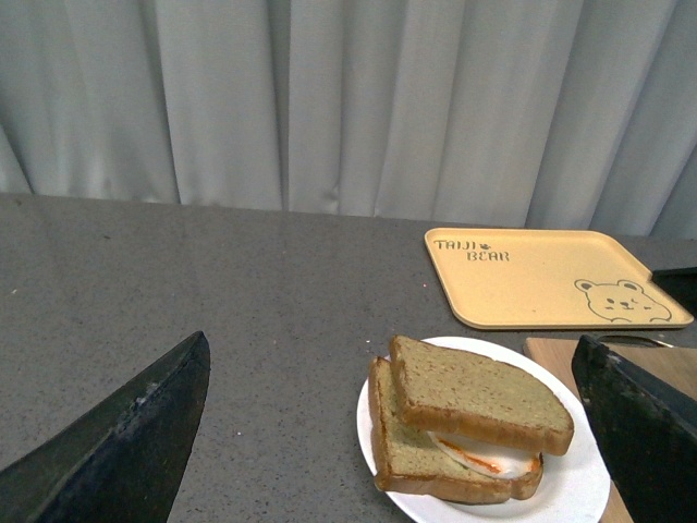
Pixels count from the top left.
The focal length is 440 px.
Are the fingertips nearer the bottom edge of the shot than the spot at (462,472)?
No.
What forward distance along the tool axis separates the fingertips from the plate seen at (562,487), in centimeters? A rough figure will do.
Around 12 centimeters forward.
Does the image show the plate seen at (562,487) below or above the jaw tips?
In the image, the plate seen at (562,487) is below the jaw tips.
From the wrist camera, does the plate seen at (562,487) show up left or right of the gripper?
Easy: right.
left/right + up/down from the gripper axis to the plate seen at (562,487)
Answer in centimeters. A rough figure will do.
It's 15 centimeters right and 24 centimeters down.
